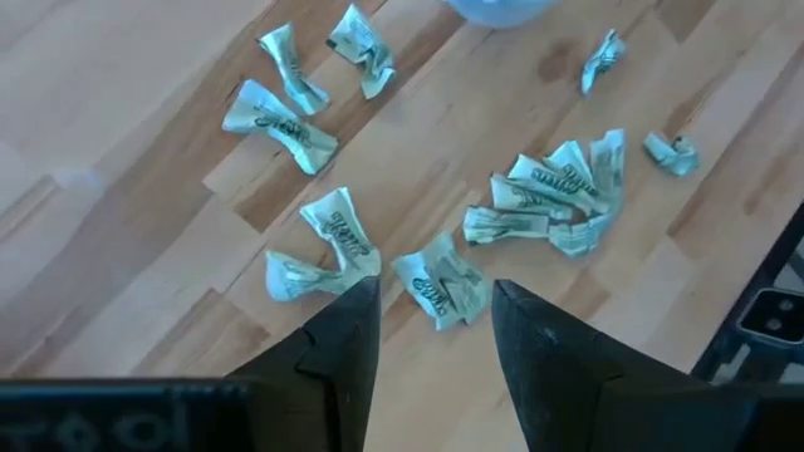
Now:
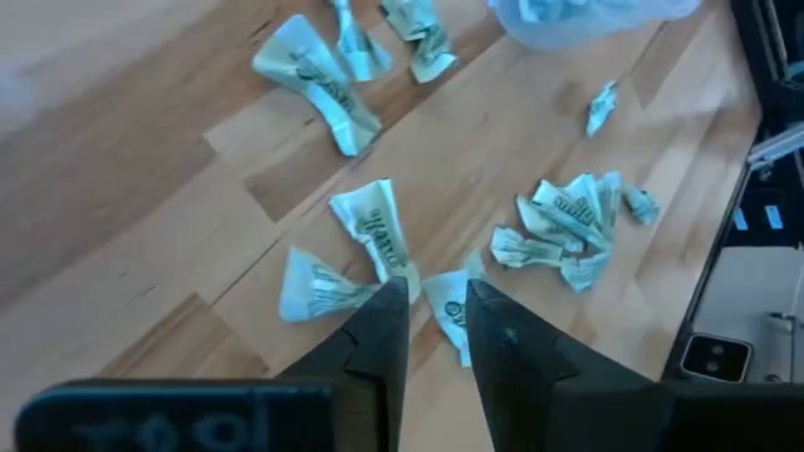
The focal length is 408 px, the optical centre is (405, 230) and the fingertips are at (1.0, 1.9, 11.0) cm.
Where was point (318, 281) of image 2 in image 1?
[290, 274]
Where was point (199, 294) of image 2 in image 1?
[214, 288]
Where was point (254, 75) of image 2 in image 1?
[227, 132]
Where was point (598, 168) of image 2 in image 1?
[605, 125]
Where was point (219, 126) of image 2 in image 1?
[211, 173]
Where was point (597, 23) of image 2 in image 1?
out of view
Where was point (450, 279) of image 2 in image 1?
[413, 260]
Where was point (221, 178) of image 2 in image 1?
[217, 209]
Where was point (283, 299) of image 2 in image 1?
[269, 287]
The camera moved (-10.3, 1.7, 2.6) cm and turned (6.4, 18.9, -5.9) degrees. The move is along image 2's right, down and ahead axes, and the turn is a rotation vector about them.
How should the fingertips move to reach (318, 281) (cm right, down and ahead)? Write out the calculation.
Match in image 1: (290, 274)
Lens distortion: small
Corrected for the turn = (290, 274) rotated by (-6.4, -18.9, 5.9) degrees = (111, 311)
Disparity in x = 111 - 318 = -207 px
Pixels from centre = 111 - 405 = -294 px
Depth = (focal length * move right - pixels from centre * move ahead) / disparity = (408 * (-10.3) - (-294) * 2.6) / (-207) = (-4202.4 - (-764.4)) / (-207) = -3438 / (-207) = 16.6 cm
Right of the camera = (x - centre x) * depth / focal length = (318 - 405) * 16.6 / 408 = -3.5 cm
Down from the camera = (y - centre y) * depth / focal length = (281 - 230) * 16.6 / 408 = 2.1 cm
From the fingertips = (right, down, depth) - fingertips = (-3.5, 2.1, 16.6) - (1.0, 1.9, 11.0) = (-4.5, 0.2, 5.6) cm
Is that point where the fingertips would close? no
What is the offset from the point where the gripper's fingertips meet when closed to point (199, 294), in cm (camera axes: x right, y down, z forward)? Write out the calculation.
Match in image 1: (214, 288)
Lens distortion: small
Corrected for the turn = (214, 288) rotated by (-6.4, -18.9, 5.9) degrees = (-7, 324)
Disparity in x = -7 - 199 = -206 px
Pixels from centre = -7 - 405 = -412 px
Depth = (focal length * move right - pixels from centre * move ahead) / disparity = (408 * (-10.3) - (-412) * 2.6) / (-206) = (-4202.4 - (-1071.2)) / (-206) = -3131.2 / (-206) = 15.2 cm
Right of the camera = (x - centre x) * depth / focal length = (199 - 405) * 15.2 / 408 = -7.7 cm
Down from the camera = (y - centre y) * depth / focal length = (294 - 230) * 15.2 / 408 = 2.4 cm
From the fingertips = (right, down, depth) - fingertips = (-7.7, 2.4, 15.2) - (1.0, 1.9, 11.0) = (-8.7, 0.5, 4.2) cm
Is that point where the fingertips would close? no
